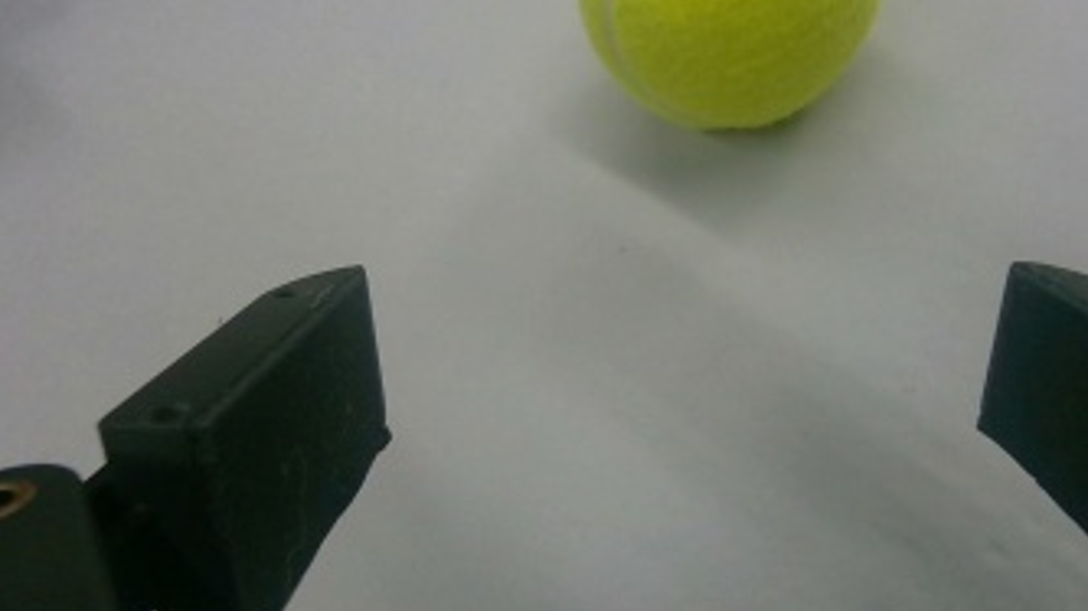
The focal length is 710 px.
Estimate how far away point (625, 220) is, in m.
0.17
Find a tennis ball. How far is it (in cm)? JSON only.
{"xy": [733, 8], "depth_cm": 13.2}
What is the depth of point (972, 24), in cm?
17.4
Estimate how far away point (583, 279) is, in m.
0.17
